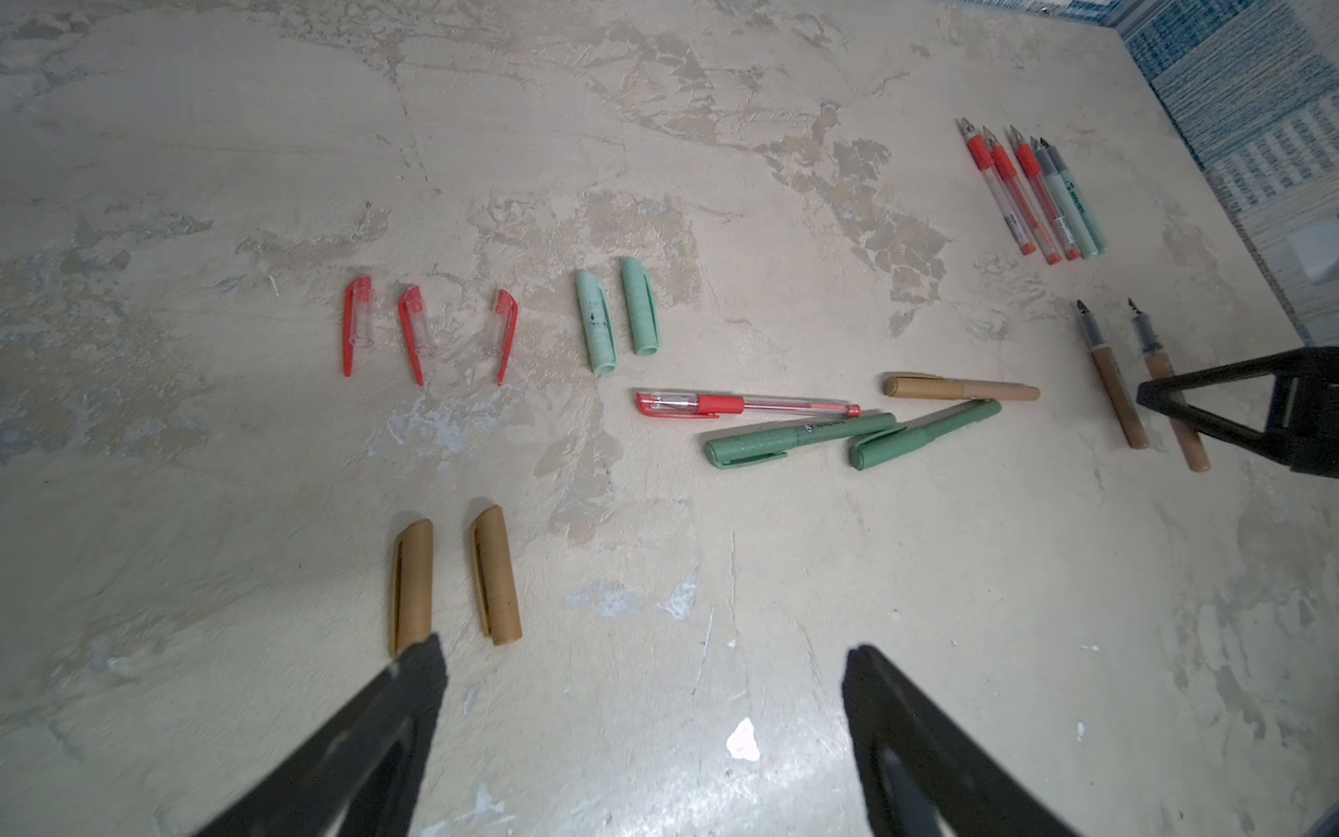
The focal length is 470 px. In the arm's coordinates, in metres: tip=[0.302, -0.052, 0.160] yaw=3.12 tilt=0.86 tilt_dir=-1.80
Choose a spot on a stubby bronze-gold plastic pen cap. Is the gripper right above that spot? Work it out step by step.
Stubby bronze-gold plastic pen cap: pixel (495, 582)
Going straight down, the gripper lands at: (565, 631)
Offset right in the image ≈ -0.034 m
Offset up in the image ≈ 0.020 m
Image right, in the arm's axes = (cos(yaw), sin(yaw)) = (cos(3.12), sin(3.12)) = (-1.000, 0.022)
Image up, in the arm's axes = (-sin(yaw), cos(yaw)) = (-0.022, -1.000)
Move = offset right × image right + offset up × image up = -0.034 × (-1.000, 0.022) + 0.020 × (-0.022, -1.000) = (0.034, -0.021) m
New position = tip + move = (0.302, -0.052) + (0.034, -0.021) = (0.336, -0.073) m
Length of the move = √(0.034² + (-0.021)²) = 0.040 m
Lined up (within 0.02 m)? 0.040 ≥ 0.02, so no
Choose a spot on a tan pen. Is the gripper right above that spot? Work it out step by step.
Tan pen: pixel (936, 388)
Going straight down, the gripper lands at: (565, 631)
Offset right in the image ≈ 0.245 m
Offset up in the image ≈ 0.139 m
Image right, in the arm's axes = (cos(yaw), sin(yaw)) = (cos(3.12), sin(3.12)) = (-1.000, 0.022)
Image up, in the arm's axes = (-sin(yaw), cos(yaw)) = (-0.022, -1.000)
Move = offset right × image right + offset up × image up = 0.245 × (-1.000, 0.022) + 0.139 × (-0.022, -1.000) = (-0.248, -0.134) m
New position = tip + move = (0.302, -0.052) + (-0.248, -0.134) = (0.054, -0.186) m
Length of the move = √((-0.248)² + (-0.134)²) = 0.282 m
Lined up (within 0.02 m)? 0.282 ≥ 0.02, so no
